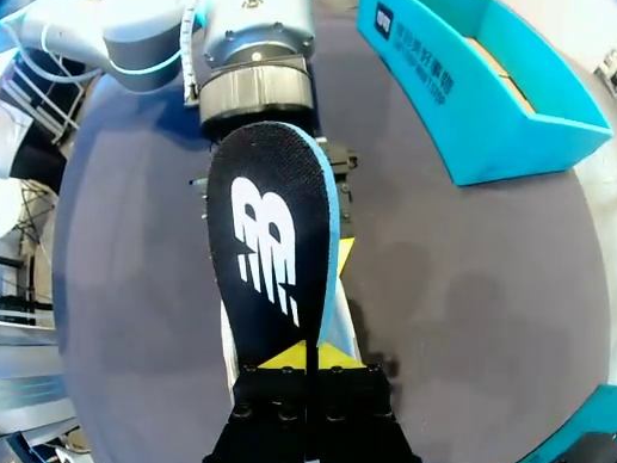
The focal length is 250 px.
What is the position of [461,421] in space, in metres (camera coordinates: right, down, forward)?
(0.170, 0.207, 0.178)

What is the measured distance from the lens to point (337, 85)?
31.0cm

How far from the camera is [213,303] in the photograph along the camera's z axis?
0.777 ft

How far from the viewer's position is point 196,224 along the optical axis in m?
0.26

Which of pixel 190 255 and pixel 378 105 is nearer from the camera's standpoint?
pixel 190 255

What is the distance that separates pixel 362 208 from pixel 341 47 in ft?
0.99

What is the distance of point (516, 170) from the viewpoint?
0.745 feet

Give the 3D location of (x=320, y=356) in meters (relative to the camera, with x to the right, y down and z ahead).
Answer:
(0.005, 0.052, 0.095)

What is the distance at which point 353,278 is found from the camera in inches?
9.26

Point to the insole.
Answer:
[267,244]

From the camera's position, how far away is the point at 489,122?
0.545ft

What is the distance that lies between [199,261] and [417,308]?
0.752 feet

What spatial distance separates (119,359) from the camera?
0.728 feet

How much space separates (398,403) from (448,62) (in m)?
0.35

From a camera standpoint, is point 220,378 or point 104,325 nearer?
point 220,378

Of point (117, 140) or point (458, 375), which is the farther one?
point (117, 140)

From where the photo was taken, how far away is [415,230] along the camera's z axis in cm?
24.4

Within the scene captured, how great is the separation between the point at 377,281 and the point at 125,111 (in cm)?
51.6
